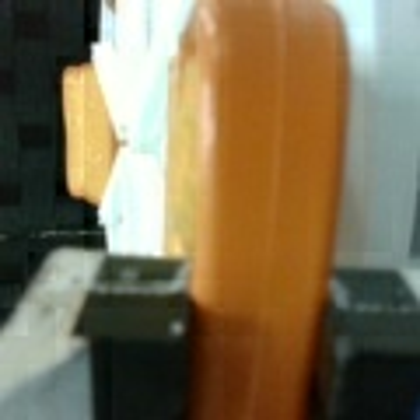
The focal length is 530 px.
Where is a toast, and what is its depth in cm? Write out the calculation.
Pixel: (264, 201)
Edges: (202, 209), (335, 211)
Size in pixels = sqrt((335 - 202)**2 + (211 - 209)**2) = 133 px
Real size ~ 1.4 cm
Depth = focal length * real size / size in pixels = 530 * 1.4 / 133 = 5.6 cm
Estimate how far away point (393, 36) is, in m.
0.090
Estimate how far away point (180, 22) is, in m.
0.142
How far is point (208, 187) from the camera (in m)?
0.053
